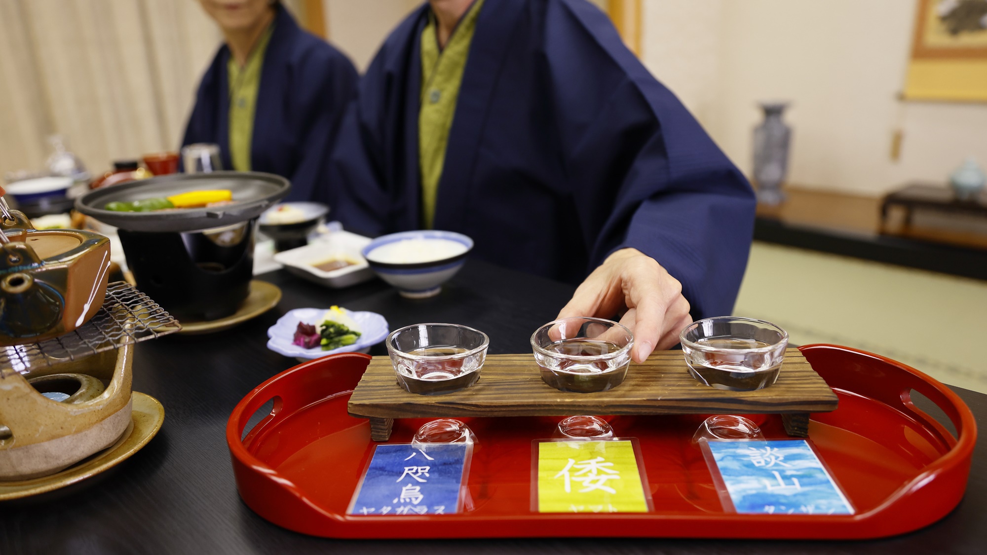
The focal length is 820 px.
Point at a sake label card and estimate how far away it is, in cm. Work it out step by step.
Location: (775, 477)
Endpoints: (707, 455), (852, 506)
Size in pixels = sqrt((852 - 707)^2 + (506 - 455)^2) = 154 px
True size ≈ 7.9 cm
Distance from the camera = focal length * true size / size in pixels = 820 * 7.9 / 154 = 42.1 cm
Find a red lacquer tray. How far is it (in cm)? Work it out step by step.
Location: (676, 469)
Endpoints: (238, 463), (972, 451)
Size in pixels = sqrt((972 - 238)^2 + (463 - 451)^2) = 734 px
True size ≈ 40.0 cm
Distance from the camera = focal length * true size / size in pixels = 820 * 40.0 / 734 = 44.7 cm
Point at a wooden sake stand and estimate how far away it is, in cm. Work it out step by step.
Location: (631, 396)
Endpoints: (351, 396), (829, 392)
Size in pixels = sqrt((829 - 351)^2 + (396 - 392)^2) = 478 px
True size ≈ 27.3 cm
Distance from the camera = focal length * true size / size in pixels = 820 * 27.3 / 478 = 46.8 cm
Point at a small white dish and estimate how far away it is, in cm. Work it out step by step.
Location: (313, 317)
Endpoints: (267, 336), (389, 329)
Size in pixels = sqrt((389 - 267)^2 + (336 - 329)^2) = 122 px
True size ≈ 9.6 cm
Distance from the camera = focal length * true size / size in pixels = 820 * 9.6 / 122 = 64.5 cm
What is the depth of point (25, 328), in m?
0.449
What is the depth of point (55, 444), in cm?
46.5
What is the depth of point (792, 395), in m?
0.451
